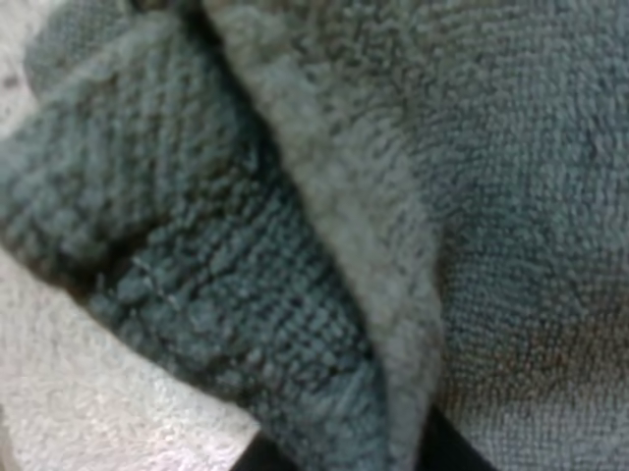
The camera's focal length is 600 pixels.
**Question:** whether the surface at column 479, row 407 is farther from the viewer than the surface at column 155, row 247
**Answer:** Yes.

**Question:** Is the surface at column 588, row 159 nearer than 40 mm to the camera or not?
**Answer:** No.

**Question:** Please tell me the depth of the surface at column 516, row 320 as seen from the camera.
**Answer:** Around 112 mm.

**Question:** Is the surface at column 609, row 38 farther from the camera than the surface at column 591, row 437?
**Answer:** No.

